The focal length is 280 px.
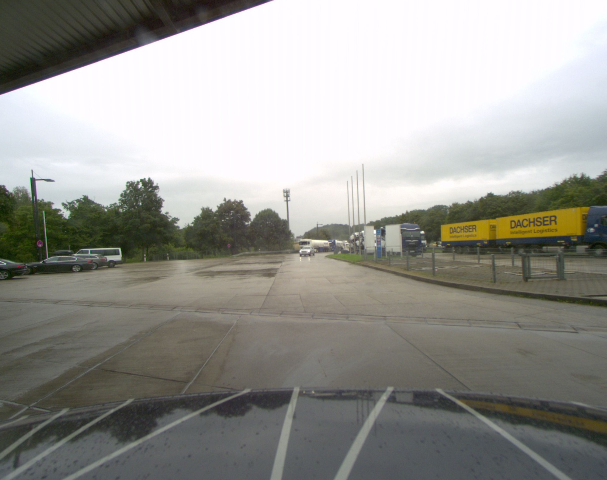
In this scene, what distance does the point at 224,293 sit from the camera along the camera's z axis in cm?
982

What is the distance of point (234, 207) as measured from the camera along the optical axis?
191 feet

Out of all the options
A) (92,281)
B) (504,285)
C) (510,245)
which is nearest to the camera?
(504,285)

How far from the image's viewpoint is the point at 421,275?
482 inches

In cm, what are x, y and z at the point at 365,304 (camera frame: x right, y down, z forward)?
(169, 178, 758)

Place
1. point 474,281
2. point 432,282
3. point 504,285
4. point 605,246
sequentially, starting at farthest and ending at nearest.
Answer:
point 605,246 → point 432,282 → point 474,281 → point 504,285

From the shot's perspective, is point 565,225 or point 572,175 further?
point 572,175

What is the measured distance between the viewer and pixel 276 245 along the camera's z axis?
65.1 metres

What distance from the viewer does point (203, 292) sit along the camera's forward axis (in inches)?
402

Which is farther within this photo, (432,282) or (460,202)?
(460,202)

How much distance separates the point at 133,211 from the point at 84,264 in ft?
63.7

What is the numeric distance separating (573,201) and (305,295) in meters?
46.8

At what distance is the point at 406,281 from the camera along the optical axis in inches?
473

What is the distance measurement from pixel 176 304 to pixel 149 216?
37916 millimetres

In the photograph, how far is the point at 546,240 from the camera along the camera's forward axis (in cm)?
2489

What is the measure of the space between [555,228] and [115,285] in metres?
32.6

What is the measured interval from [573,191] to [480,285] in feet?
138

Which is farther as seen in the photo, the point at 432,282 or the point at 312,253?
the point at 312,253

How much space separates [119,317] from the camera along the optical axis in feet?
22.6

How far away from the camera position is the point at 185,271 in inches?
819

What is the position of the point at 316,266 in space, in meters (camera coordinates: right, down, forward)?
(0.99, 2.09, 21.66)

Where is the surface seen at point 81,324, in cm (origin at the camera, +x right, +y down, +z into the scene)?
(-526, 201, 637)

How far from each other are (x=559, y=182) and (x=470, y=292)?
47705 millimetres
